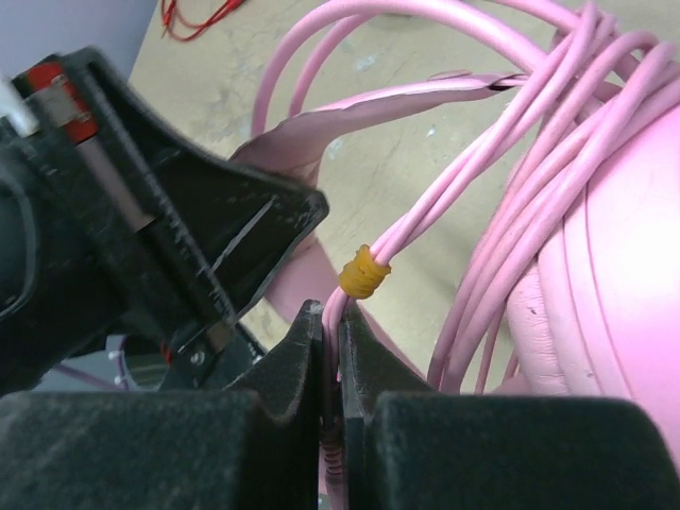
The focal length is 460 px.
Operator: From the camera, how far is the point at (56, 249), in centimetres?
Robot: 13
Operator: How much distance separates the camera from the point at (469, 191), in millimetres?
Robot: 310
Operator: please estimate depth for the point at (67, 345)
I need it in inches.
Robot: 5
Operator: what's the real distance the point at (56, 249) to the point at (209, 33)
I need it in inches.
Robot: 17
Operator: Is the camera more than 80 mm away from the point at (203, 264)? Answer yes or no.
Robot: yes
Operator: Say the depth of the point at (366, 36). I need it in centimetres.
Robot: 37
